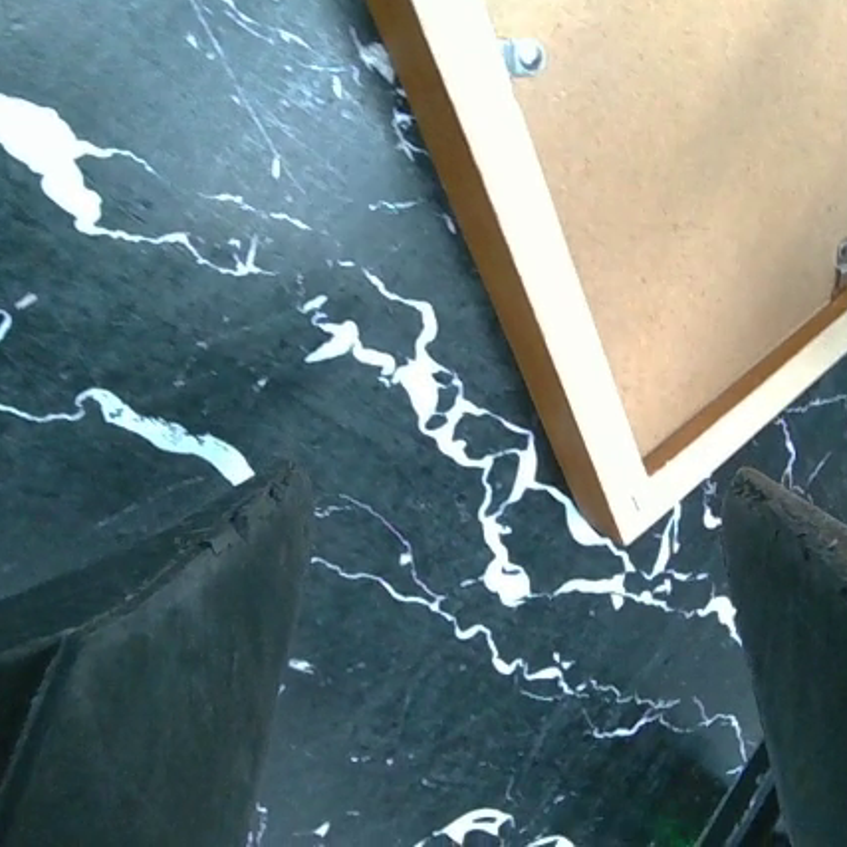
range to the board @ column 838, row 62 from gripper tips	18 cm
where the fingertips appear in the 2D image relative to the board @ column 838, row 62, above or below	below
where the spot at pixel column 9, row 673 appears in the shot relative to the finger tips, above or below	below
